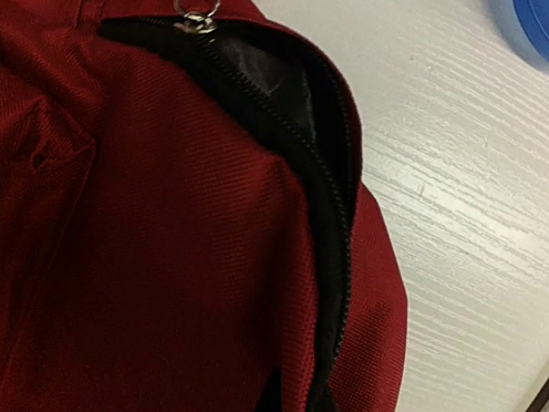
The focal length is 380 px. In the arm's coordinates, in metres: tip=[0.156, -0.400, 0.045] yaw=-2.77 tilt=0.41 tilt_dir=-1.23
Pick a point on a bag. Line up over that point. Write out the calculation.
Bag: at (180, 288)
Going straight down, the gripper lands at: (301, 377)
Gap right in the picture ~ -0.037 m
Gap up in the picture ~ 0.020 m
Picture right, in the arm's axes = (cos(yaw), sin(yaw)) = (cos(-2.77), sin(-2.77)) = (-0.932, -0.363)
Picture up, in the arm's axes = (-sin(yaw), cos(yaw)) = (0.363, -0.932)
Move = gap right * picture right + gap up * picture up = -0.037 * (-0.932, -0.363) + 0.020 * (0.363, -0.932) = (0.042, -0.005) m
New position = tip + move = (0.156, -0.400) + (0.042, -0.005) = (0.198, -0.405) m
Length of the move = sqrt(0.042**2 + (-0.005)**2) = 0.042 m
Already lined up (within 0.02 m)? 0.042 >= 0.02, so no
